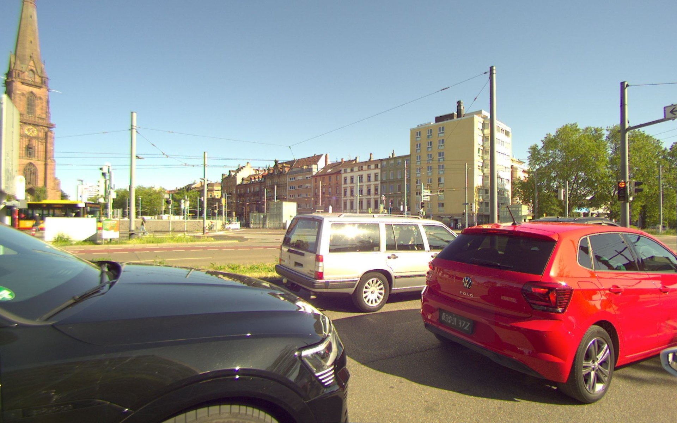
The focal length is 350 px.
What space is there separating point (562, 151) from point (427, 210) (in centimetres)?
2798

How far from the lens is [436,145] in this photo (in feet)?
255

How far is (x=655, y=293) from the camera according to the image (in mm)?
3328

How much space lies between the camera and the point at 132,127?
1983 centimetres

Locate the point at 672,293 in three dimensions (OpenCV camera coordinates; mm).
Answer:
(3362, 772, 3519)

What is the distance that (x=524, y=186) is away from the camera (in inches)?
2796

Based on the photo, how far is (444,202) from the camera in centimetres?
7583

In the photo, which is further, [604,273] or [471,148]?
[471,148]

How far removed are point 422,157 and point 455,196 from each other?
12215 millimetres

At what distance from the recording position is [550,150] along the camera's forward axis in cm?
6725

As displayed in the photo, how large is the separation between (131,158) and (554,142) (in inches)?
2986

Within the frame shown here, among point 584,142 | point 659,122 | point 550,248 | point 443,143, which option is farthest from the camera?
point 443,143

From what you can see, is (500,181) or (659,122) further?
(500,181)

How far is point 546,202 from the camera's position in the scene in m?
63.6

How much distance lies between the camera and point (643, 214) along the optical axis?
234 ft

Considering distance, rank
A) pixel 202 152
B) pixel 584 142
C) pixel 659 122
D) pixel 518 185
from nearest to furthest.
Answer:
pixel 659 122 → pixel 202 152 → pixel 584 142 → pixel 518 185

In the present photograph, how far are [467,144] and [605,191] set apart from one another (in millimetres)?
28525

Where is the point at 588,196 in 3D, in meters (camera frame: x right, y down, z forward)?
(52.28, -3.52, 73.28)

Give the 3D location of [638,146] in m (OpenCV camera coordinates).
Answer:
(57.62, -12.53, 67.26)

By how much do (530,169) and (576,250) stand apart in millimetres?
76515

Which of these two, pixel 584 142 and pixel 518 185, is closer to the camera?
pixel 584 142

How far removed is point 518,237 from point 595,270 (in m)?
0.72

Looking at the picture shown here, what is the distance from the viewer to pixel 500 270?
121 inches
